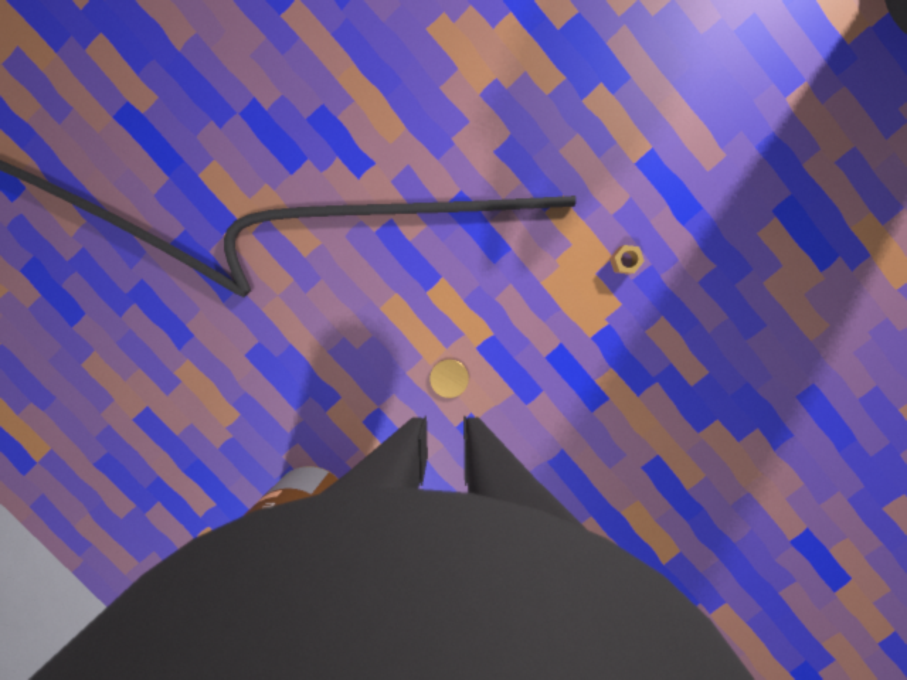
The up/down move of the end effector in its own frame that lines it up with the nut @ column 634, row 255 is 76 mm up.
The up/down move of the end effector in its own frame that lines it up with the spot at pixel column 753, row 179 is 123 mm up.
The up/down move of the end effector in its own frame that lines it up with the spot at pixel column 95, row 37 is 211 mm up.
